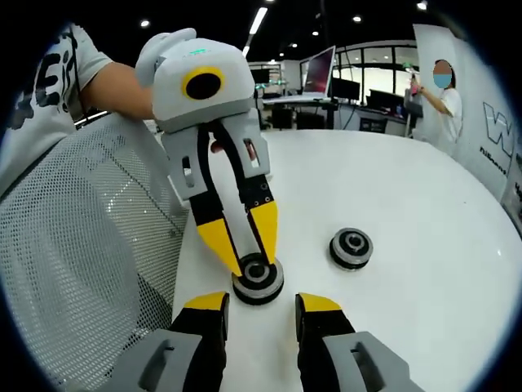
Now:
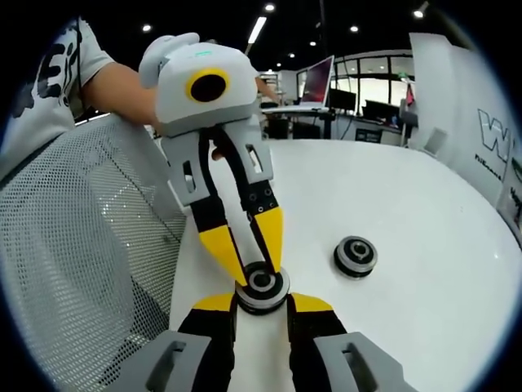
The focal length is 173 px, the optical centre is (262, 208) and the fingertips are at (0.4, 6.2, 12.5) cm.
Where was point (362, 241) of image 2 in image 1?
[358, 233]
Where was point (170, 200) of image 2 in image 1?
[172, 194]
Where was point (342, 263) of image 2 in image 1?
[337, 255]
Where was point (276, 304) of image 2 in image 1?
[270, 293]
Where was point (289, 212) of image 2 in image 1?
[285, 204]
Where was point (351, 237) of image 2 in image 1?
[347, 229]
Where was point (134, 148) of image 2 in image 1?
[135, 144]
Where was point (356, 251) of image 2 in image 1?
[351, 243]
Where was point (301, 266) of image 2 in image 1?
[296, 257]
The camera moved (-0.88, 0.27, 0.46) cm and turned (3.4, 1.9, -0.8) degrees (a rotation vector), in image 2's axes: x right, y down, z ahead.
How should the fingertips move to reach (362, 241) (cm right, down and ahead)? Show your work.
Match in image 1: (358, 233)
Lens distortion: too large to triangulate
Estimated depth ≈ 14.6 cm
Right of the camera ≈ 9.8 cm
Down from the camera ≈ 3.2 cm
Offset = (right, down, depth) − fingertips = (9.8, 3.2, 14.6) − (0.4, 6.2, 12.5) = (9.4, -3.0, 2.1) cm
Would closing now pinch that exact spot? no
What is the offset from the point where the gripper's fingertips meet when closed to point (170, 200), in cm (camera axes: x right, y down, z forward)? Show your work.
Match in image 1: (172, 194)
Lens distortion: small
With the camera's turn undone = (172, 194) rotated by (-3.4, -1.9, 0.8) degrees = (165, 203)
Disparity in x = 165 − 170 = -5 px, too small to triangulate
Estimated depth ≈ 23.0 cm
Right of the camera ≈ -13.5 cm
Down from the camera ≈ -1.2 cm
Offset = (right, down, depth) − fingertips = (-13.5, -1.2, 23.0) − (0.4, 6.2, 12.5) = (-13.9, -7.4, 10.5) cm
Would closing now pinch that exact spot? no
